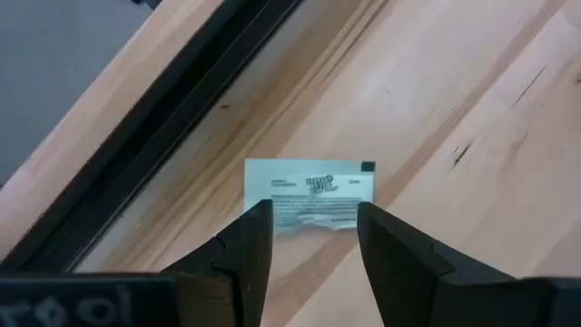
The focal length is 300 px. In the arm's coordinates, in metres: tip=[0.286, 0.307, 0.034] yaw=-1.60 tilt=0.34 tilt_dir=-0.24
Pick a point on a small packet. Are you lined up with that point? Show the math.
Small packet: pixel (318, 189)
Spot straight below the gripper: (307, 202)
Error right in the image ~ 0.006 m
Error up in the image ~ 0.007 m
Image right, in the arm's axes = (cos(yaw), sin(yaw)) = (cos(-1.60), sin(-1.60)) = (-0.029, -1.000)
Image up, in the arm's axes = (-sin(yaw), cos(yaw)) = (1.000, -0.029)
Move = error right * image right + error up * image up = 0.006 * (-0.029, -1.000) + 0.007 * (1.000, -0.029) = (0.007, -0.006) m
Target = tip + move = (0.286, 0.307) + (0.007, -0.006) = (0.293, 0.301) m
Distance to move = sqrt(0.007**2 + (-0.006)**2) = 0.009 m
Lined up (within 0.02 m)? 0.009 < 0.02, so yes
